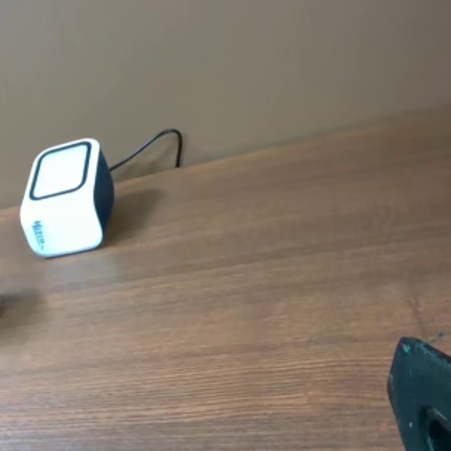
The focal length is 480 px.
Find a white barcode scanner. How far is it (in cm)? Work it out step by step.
Position in the image: (68, 192)
Endpoints: (21, 207), (114, 188)
Size in the image = √((114 - 21)² + (207 - 188)²) = 95 px
Real size ≈ 10.7 cm
Distance = focal length × real size / size in the image = 480 × 10.7 / 95 = 54.1 cm
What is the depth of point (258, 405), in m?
0.293
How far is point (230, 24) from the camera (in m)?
0.561
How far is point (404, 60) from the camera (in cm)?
55.0
